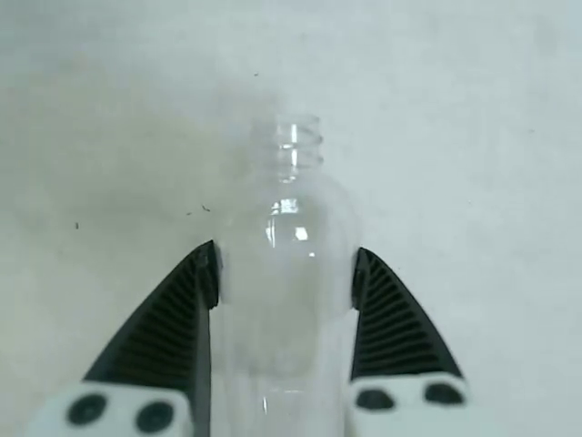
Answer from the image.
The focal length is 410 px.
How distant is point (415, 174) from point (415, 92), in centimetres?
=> About 3cm apart.
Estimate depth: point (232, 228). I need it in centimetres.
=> Somewhere near 14cm.
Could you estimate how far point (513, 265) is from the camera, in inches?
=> Depth: 6in.
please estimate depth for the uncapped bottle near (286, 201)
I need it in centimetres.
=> About 14cm.
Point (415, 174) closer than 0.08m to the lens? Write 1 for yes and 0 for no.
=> 0
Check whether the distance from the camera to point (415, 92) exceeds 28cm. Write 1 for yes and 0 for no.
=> 0
